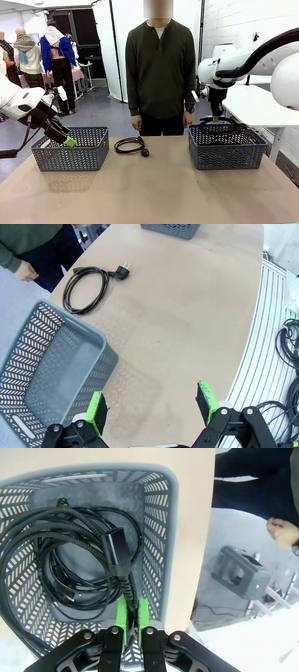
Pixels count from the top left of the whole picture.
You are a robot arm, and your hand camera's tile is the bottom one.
The spot at pixel (170, 611) sits 39 centimetres from the camera.
The spot at pixel (278, 476) appears at a camera distance of 38 centimetres.
The distance from the camera to the spot at pixel (223, 504) exceeds that to the spot at pixel (76, 507) by 51 centimetres.
The camera sees the spot at pixel (78, 581) at a depth of 29 centimetres.
The spot at pixel (281, 470) is at a depth of 36 centimetres.
The spot at pixel (191, 571) sits 35 centimetres from the camera.
